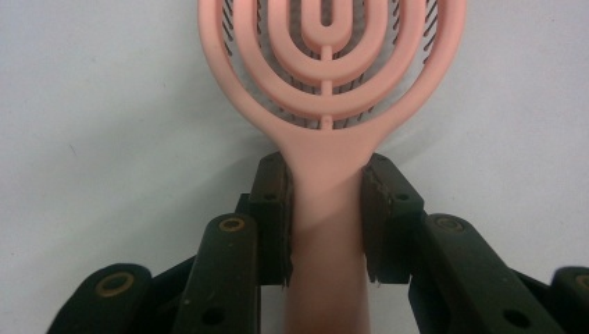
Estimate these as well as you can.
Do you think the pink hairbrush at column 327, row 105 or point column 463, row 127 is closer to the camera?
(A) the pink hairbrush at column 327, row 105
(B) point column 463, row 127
A
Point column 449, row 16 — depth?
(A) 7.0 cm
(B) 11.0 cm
A
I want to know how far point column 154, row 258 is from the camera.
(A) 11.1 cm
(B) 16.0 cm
A
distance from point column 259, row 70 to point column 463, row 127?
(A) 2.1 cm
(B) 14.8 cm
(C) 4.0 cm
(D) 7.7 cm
D
